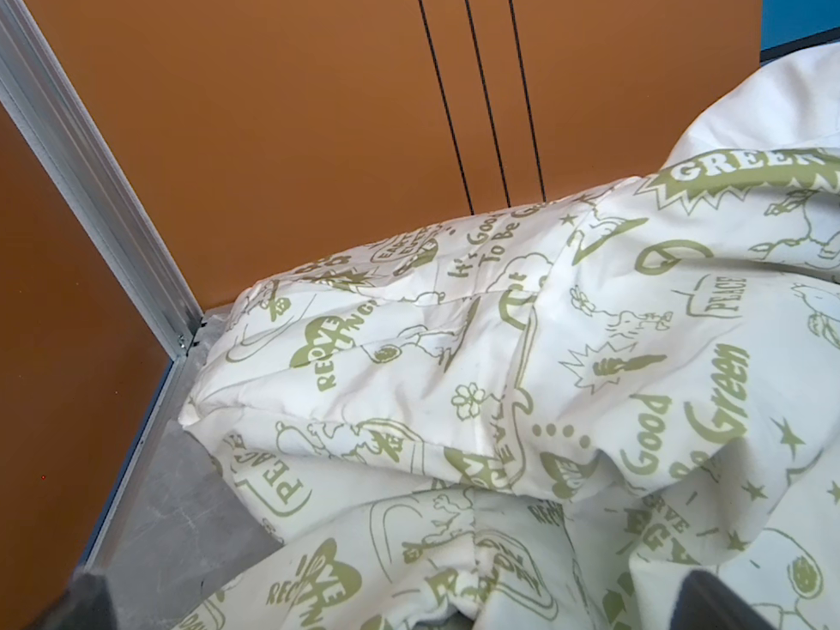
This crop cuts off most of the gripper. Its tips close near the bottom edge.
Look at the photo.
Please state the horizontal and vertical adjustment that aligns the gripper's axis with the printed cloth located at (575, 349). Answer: right: 6.7cm, then down: 3.6cm
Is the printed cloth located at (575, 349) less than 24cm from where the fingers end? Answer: yes
